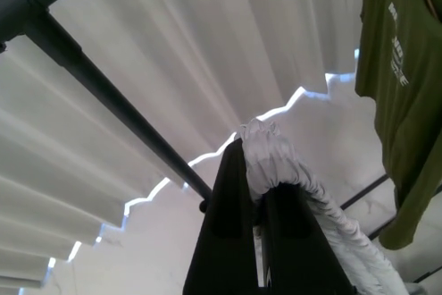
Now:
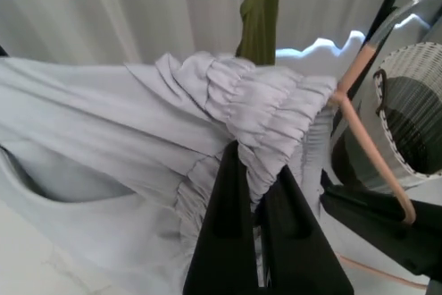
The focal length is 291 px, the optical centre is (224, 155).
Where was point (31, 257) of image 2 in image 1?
out of view
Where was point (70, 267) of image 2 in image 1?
out of view
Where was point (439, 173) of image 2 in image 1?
out of view
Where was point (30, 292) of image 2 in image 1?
out of view
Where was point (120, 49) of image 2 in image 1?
[207, 102]
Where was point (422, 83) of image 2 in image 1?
out of view
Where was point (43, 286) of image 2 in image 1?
out of view
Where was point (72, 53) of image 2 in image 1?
[167, 119]
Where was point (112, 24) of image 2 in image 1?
[196, 82]
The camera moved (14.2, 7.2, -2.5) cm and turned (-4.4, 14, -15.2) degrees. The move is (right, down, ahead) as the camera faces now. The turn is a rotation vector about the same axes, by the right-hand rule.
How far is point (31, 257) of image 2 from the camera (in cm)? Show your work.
Match in image 1: out of view, so can't triangulate
Estimated depth ≈ 113.1 cm
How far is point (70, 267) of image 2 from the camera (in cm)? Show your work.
Match in image 1: out of view, so can't triangulate
Estimated depth ≈ 110.0 cm
